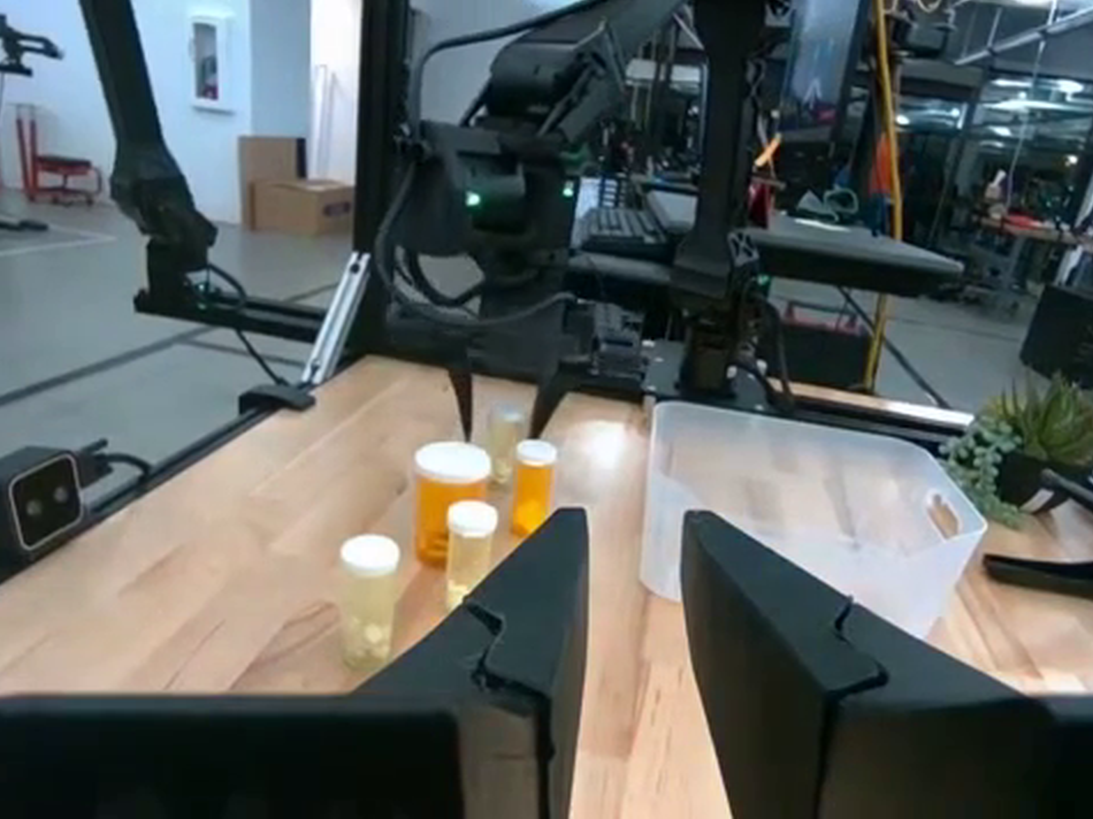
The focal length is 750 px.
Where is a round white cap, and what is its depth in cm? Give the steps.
Position in the image: (452, 463)
Opposite edges: (415, 463), (491, 463)
Size in pixels = 491 - 415 = 76 px
True size ≈ 4.4 cm
Distance = focal length × true size / size in pixels = 750 × 4.4 / 76 = 43.4 cm
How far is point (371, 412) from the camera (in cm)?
65.8
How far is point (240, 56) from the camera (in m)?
4.69
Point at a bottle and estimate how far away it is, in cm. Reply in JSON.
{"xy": [472, 516], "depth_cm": 39.4}
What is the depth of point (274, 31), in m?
4.78
